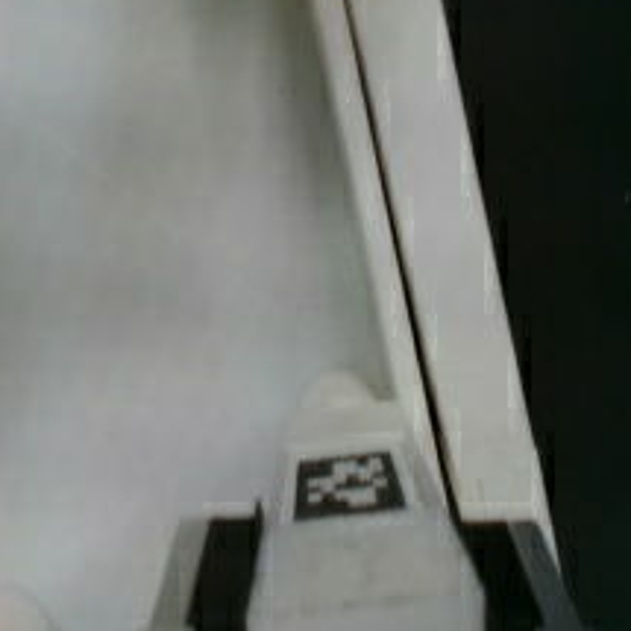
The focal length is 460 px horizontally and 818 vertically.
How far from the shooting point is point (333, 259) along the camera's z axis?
14.7 centimetres

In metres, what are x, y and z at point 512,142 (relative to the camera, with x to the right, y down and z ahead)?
(0.060, -0.030, 0.139)

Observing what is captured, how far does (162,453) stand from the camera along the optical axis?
6.22 inches

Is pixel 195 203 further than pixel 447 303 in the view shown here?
Yes

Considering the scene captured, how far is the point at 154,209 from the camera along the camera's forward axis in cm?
15.1

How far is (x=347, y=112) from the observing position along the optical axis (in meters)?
0.118

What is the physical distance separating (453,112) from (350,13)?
0.094 feet

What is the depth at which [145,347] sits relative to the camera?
6.11 inches

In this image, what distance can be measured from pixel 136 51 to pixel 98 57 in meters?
0.012

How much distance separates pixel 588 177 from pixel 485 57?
37 millimetres

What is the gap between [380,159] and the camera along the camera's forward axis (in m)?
0.118

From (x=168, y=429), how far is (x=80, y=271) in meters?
0.041

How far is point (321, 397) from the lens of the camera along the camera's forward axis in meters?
0.149

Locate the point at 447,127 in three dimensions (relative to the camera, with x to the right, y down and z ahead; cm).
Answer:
(3.2, -2.6, 11.2)

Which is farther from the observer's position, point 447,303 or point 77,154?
point 77,154

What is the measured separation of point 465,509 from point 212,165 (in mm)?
95

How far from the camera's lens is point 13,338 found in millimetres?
159

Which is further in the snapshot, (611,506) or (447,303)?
(611,506)

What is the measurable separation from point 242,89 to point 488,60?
75 millimetres

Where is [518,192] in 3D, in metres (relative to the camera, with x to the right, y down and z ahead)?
(0.062, -0.021, 0.140)

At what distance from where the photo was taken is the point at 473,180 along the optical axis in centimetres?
11.3
